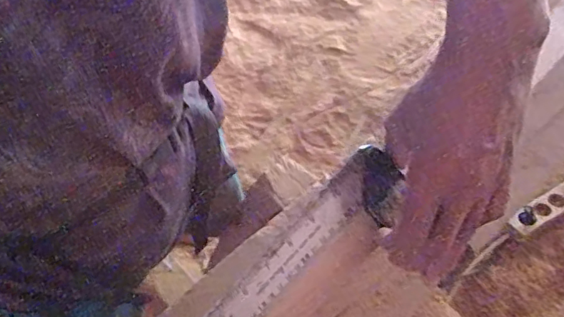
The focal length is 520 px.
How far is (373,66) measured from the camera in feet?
4.72

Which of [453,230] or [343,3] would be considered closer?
[453,230]

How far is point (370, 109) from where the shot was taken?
1.40 meters

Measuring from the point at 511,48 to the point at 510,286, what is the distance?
925mm

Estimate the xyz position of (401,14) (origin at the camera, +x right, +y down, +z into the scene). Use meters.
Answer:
(0.299, -0.375, 1.501)

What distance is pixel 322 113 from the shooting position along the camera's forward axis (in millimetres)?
1391

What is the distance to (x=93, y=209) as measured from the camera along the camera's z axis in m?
0.36

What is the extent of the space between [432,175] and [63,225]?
263mm

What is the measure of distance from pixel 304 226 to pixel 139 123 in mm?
150

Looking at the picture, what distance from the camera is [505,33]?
35.1cm

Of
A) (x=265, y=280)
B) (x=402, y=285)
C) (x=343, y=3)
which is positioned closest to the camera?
(x=265, y=280)

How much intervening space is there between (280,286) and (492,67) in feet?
0.65

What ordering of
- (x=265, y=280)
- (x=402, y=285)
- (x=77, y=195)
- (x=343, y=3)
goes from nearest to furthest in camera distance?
(x=77, y=195), (x=265, y=280), (x=402, y=285), (x=343, y=3)

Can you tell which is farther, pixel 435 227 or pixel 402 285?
pixel 402 285

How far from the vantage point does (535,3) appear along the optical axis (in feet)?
1.14

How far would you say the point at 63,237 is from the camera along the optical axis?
0.36 metres

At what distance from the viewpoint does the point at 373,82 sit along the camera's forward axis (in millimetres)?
1430

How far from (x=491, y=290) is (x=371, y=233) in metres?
0.85

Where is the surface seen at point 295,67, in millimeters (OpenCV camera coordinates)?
(25, -236, 1427)

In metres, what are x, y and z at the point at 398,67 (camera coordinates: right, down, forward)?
(0.284, -0.229, 1.446)

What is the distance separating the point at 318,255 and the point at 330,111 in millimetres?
1015

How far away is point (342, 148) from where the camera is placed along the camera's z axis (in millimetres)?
1367

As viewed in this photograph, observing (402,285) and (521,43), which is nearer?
(521,43)
